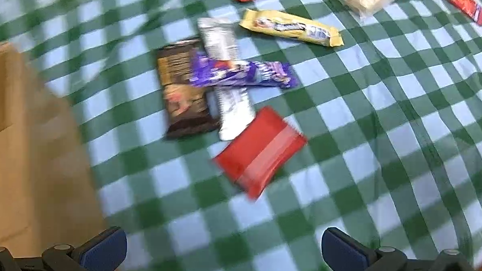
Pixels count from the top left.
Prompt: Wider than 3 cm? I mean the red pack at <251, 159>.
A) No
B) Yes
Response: B

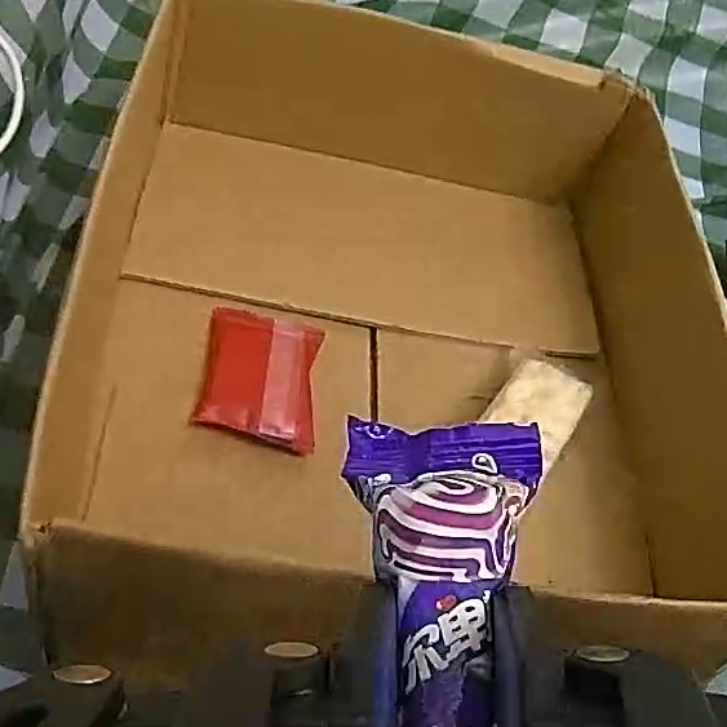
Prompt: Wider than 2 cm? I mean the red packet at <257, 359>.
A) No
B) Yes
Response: B

